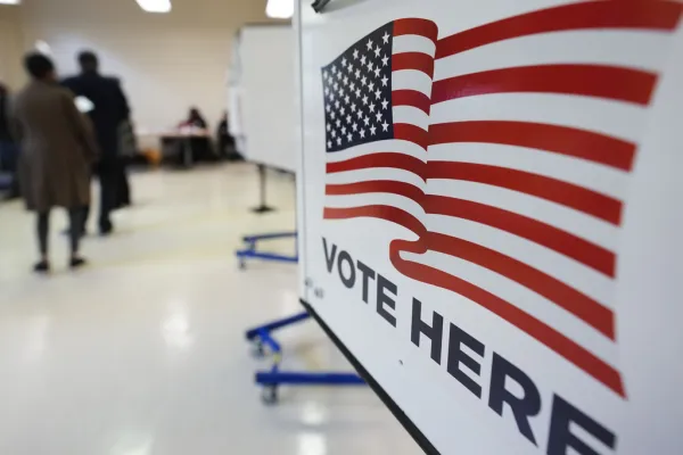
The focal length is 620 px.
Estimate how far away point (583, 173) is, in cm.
170.4
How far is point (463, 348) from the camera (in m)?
1.944
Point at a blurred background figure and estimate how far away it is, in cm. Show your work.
Pixel: (51, 154)
Edge pixels: (40, 54), (72, 267)
Size in the image = sqrt((72 - 40)**2 + (267 - 54)**2) = 215 px
True size ~ 165.4 cm
Depth = focal length * true size / size in the image = 620 * 165.4 / 215 = 477.0 cm
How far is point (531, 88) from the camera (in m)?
1.764
